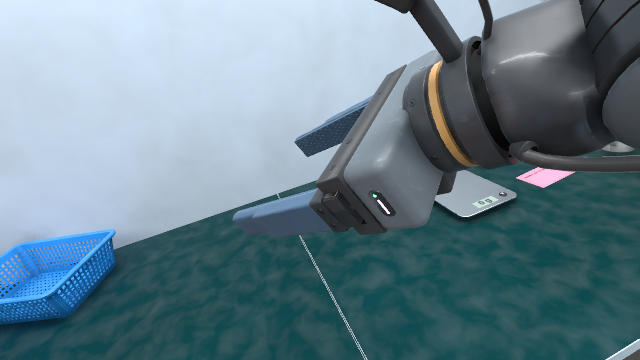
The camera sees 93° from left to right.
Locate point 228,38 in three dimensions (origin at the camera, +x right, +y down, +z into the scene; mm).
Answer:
(-263, -407, 884)

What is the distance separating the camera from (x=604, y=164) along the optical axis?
0.370 ft

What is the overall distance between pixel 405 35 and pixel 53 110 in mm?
1075

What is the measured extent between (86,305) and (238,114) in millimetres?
632

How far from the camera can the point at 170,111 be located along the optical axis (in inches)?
35.51

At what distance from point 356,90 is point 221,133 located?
480 millimetres

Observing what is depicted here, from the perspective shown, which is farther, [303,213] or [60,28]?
[60,28]

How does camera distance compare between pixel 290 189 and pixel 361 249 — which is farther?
pixel 290 189

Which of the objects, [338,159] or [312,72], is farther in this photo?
[312,72]

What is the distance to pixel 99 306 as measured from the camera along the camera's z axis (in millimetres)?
716

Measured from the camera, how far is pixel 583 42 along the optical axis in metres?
0.12

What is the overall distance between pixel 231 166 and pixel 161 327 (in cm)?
52.8

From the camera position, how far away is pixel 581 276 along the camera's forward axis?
1.766ft

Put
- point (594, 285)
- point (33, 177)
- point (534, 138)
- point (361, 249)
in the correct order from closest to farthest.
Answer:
point (534, 138)
point (594, 285)
point (361, 249)
point (33, 177)

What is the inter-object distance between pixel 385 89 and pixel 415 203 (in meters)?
0.10

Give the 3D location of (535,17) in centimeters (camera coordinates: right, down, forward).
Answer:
(9.3, -7.0, 13.3)

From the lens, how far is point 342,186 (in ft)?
0.54

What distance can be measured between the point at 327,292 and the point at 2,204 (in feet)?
3.06

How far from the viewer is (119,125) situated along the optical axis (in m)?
0.87

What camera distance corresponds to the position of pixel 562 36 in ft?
0.40

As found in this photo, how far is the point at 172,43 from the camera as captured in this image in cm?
84.3

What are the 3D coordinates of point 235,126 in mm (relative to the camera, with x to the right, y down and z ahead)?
(-269, -171, 980)

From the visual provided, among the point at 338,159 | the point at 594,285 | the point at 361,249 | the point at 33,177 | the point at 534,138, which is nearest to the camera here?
the point at 534,138
